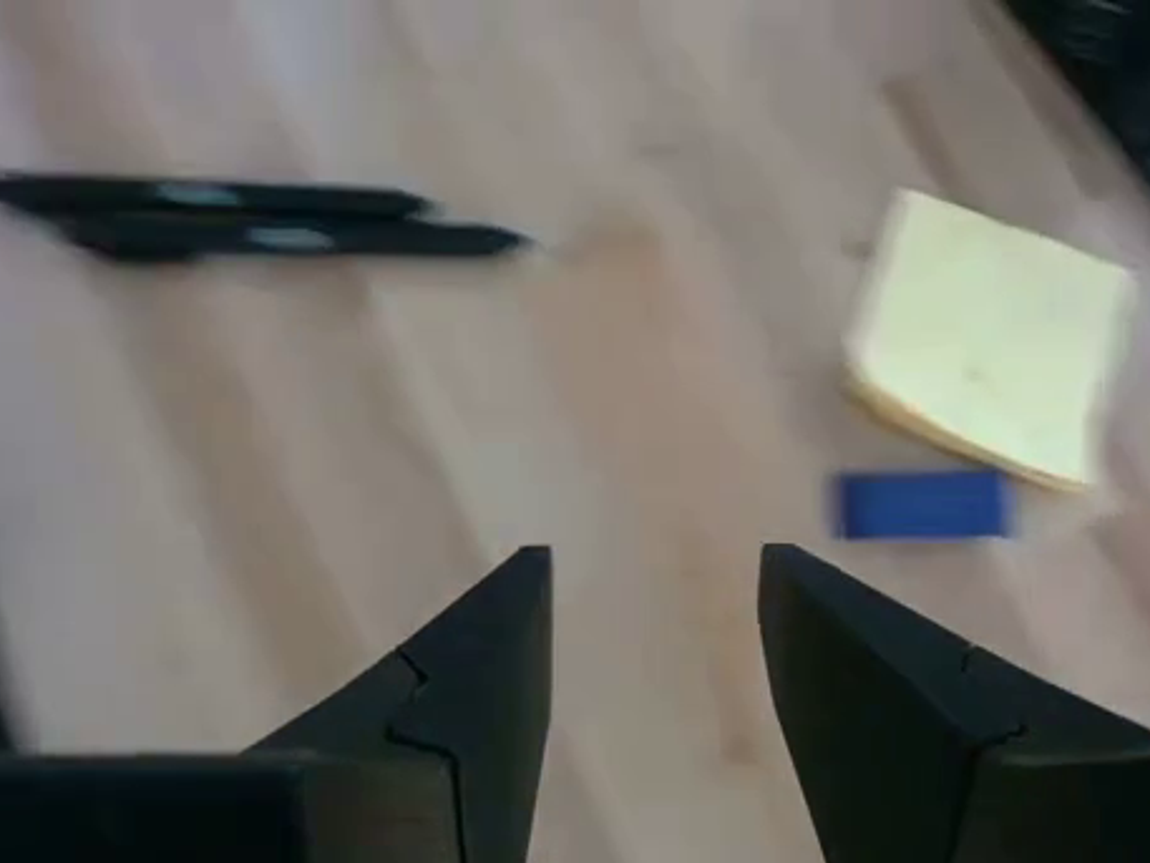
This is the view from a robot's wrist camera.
the small blue block at <897, 504> longest visible dimension: 1.9 in
width (the yellow sticky note at <987, 335>): 3.1 in
range to the yellow sticky note at <987, 335>: 9.7 in
required jaw opening for the small blue block at <897, 504>: 0.7 in
the small blue block at <897, 504> depth (from camera): 9.2 in
